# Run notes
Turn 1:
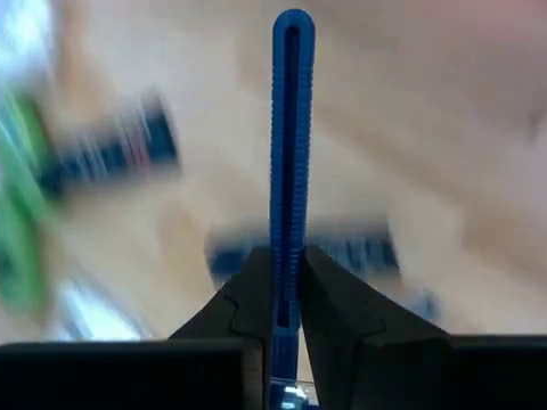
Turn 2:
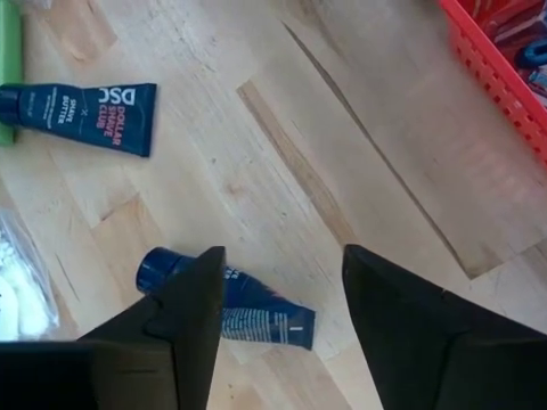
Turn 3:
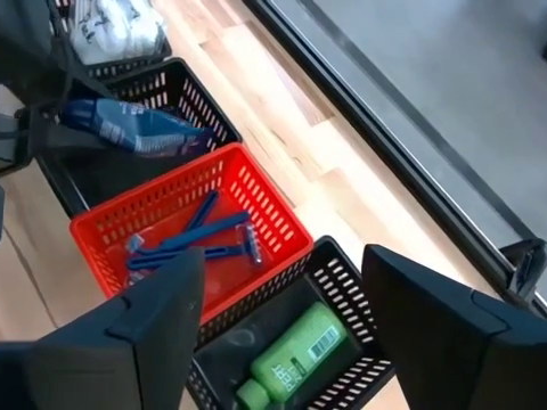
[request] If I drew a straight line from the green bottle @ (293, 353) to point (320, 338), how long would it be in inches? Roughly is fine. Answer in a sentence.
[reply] The direct distance between the green bottle @ (293, 353) and point (320, 338) works out to 1 inch.
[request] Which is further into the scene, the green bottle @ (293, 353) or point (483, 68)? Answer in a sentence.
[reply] Of the green bottle @ (293, 353) and point (483, 68), the one farther from the camera is point (483, 68).
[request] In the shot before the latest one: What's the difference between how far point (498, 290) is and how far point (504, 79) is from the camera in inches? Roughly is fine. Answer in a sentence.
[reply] Measured from the camera, point (498, 290) sits behind point (504, 79) by 2 inches.
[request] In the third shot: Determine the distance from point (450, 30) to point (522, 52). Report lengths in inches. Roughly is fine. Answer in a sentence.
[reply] The distance of point (450, 30) from point (522, 52) is about 18 inches.
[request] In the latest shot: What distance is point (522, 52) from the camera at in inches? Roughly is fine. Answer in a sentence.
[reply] Point (522, 52) appears at a camera distance of 86 inches.
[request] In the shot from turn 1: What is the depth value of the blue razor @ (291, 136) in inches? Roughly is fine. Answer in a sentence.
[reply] From the lens, the blue razor @ (291, 136) is about 4 inches away.
